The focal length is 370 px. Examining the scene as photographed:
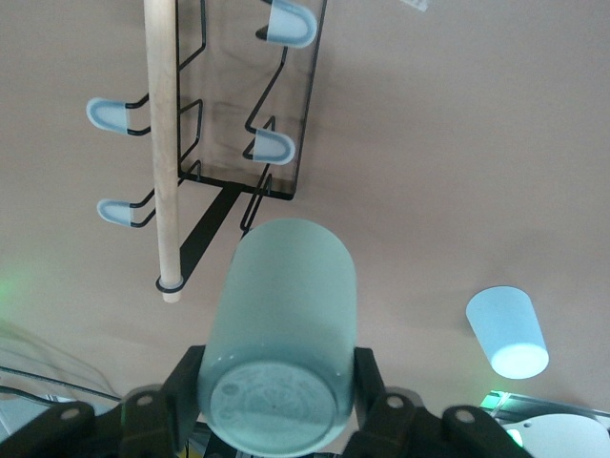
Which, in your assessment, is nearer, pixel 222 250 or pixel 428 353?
pixel 222 250

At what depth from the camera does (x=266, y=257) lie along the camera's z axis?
16.8cm

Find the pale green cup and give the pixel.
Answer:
(287,315)

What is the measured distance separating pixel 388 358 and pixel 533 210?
280mm

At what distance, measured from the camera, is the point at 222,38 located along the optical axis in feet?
1.078

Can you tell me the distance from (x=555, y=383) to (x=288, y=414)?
21.70 inches

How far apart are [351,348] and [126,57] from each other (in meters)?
0.350

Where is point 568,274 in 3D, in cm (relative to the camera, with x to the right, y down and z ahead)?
(29.9, 5.0, 41.8)

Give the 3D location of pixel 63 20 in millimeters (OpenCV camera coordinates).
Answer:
(-224, -193, 336)

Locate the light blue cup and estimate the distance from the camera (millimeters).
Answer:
(509, 332), 391 millimeters

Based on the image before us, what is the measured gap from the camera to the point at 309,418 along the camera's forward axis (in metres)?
0.128

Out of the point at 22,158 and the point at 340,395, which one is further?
the point at 22,158

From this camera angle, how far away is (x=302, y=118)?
1.179ft

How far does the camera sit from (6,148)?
41.7cm

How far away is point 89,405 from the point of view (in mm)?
109

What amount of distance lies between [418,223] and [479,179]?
0.076m

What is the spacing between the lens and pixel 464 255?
42.2 centimetres

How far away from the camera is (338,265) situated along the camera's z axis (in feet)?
0.579

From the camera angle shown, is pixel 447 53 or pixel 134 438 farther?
pixel 447 53
